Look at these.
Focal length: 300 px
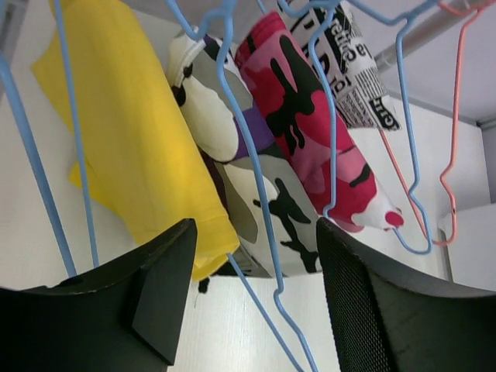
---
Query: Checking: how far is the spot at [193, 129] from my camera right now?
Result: 30.4 centimeters.
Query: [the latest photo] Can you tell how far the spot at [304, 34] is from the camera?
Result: 40.0 centimeters.
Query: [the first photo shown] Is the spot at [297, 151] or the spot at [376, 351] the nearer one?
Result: The spot at [376, 351].
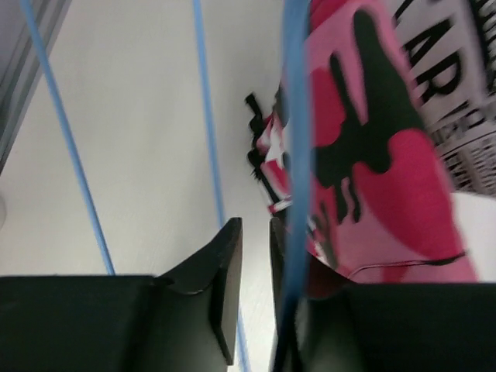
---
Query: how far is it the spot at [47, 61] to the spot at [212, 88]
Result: 21.5 centimeters.
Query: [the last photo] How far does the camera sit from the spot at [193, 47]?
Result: 40.4 centimeters.
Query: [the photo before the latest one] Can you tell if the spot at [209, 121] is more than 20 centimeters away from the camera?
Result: Yes.
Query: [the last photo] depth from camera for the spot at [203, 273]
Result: 8.2 centimeters.
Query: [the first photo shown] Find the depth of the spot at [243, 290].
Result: 50.1 centimeters.
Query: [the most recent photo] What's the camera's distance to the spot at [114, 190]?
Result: 38.2 centimeters.
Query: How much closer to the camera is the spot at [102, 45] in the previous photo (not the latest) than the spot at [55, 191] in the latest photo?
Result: 13.1 centimeters.
